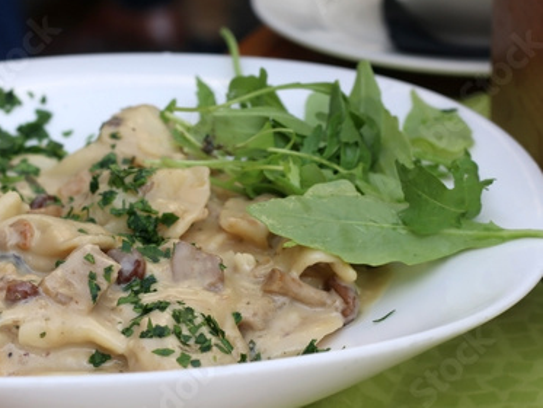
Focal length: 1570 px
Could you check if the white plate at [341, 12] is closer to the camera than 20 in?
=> No.
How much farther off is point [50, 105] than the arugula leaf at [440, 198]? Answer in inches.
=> Close to 4.9 in.
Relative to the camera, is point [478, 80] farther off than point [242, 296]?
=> Yes.
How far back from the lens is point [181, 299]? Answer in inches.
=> Around 19.8 in.
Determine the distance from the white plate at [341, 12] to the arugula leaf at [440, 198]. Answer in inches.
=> About 11.8 in, straight-line.
